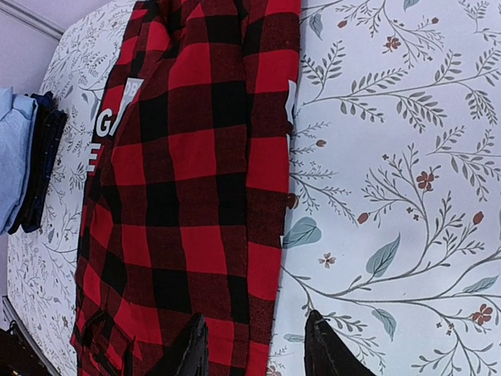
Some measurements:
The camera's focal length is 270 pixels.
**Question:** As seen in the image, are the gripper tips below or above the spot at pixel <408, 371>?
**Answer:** above

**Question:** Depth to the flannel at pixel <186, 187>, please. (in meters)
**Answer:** about 0.208m

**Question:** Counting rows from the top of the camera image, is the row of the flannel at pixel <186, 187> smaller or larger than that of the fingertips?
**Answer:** smaller

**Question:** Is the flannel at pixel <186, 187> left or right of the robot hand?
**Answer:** left

